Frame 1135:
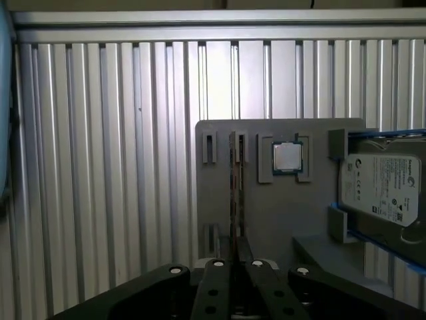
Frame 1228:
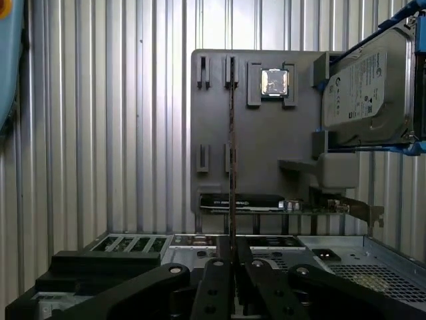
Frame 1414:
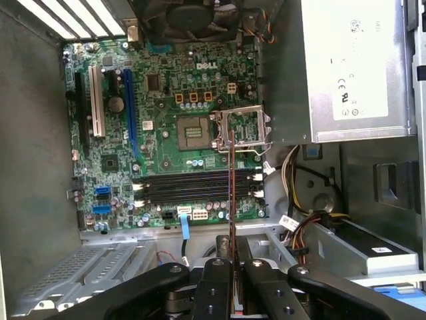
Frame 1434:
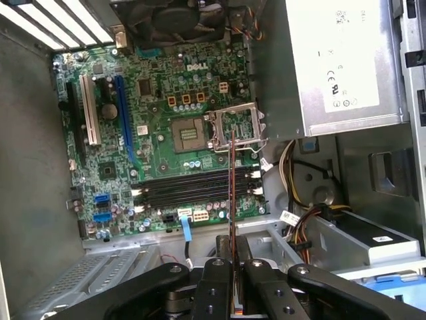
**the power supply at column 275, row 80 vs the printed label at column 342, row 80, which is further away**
the power supply

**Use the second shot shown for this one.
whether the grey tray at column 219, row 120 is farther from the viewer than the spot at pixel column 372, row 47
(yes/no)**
yes

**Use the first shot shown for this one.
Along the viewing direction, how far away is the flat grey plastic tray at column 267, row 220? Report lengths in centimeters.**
about 32 cm

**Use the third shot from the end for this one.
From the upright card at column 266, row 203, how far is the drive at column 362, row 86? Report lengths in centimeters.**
about 15 cm

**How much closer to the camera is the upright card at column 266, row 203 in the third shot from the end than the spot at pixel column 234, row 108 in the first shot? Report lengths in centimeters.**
4 cm

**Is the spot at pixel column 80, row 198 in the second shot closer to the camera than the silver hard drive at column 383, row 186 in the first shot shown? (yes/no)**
no

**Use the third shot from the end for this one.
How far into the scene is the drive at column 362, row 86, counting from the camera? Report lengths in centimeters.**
about 26 cm

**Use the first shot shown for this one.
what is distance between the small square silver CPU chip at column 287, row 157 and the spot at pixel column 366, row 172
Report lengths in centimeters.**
about 8 cm

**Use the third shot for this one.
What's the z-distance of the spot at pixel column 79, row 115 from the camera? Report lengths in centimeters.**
about 33 cm

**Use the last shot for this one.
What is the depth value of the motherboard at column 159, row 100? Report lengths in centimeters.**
about 34 cm

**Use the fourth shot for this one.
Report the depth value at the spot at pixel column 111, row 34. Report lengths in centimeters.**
about 31 cm

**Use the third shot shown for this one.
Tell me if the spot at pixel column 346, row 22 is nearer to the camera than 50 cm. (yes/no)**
yes

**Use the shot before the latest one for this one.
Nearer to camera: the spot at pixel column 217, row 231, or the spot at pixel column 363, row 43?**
the spot at pixel column 363, row 43

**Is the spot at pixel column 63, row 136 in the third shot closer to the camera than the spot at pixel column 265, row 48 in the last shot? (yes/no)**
no

